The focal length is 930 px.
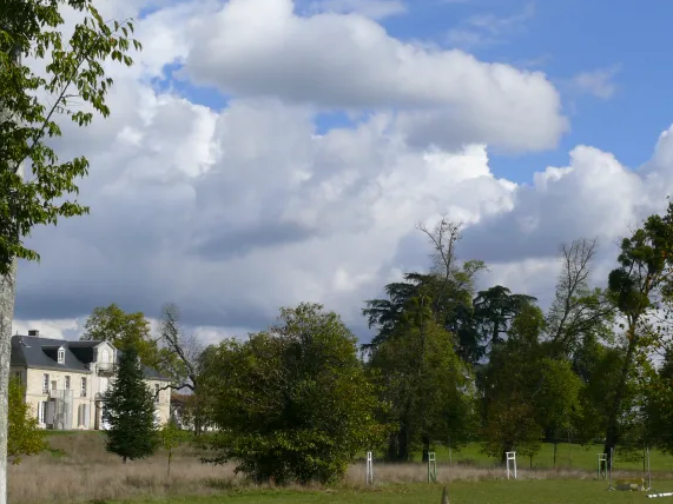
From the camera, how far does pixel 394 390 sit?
186 feet

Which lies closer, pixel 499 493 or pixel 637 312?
pixel 499 493

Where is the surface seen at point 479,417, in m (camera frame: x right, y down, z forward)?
(9.99, 11.60, 64.63)

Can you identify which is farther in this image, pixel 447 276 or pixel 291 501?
pixel 447 276

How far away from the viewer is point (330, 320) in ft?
122

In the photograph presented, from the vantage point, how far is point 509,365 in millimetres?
62003

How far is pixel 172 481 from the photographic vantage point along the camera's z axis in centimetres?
3387

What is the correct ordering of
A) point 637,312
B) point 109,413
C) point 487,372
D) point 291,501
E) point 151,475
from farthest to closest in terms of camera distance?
point 487,372
point 109,413
point 637,312
point 151,475
point 291,501

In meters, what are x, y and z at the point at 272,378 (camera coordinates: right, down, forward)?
(-2.49, 4.98, 36.50)

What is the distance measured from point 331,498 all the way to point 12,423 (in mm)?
17397

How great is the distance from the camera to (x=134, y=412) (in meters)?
58.4

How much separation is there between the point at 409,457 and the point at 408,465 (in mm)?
12574

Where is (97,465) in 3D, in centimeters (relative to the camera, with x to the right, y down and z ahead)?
(-1274, 1140, 4974)

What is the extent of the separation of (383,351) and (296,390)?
75.1 ft

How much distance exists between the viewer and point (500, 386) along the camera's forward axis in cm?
6480

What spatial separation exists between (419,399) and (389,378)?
2296mm

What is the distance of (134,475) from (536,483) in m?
18.1

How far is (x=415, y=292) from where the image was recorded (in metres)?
67.9

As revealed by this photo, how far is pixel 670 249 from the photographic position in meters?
20.3

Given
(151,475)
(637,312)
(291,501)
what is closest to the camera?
(291,501)

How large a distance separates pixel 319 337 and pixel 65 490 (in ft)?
37.8

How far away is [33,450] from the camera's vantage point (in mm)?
41948
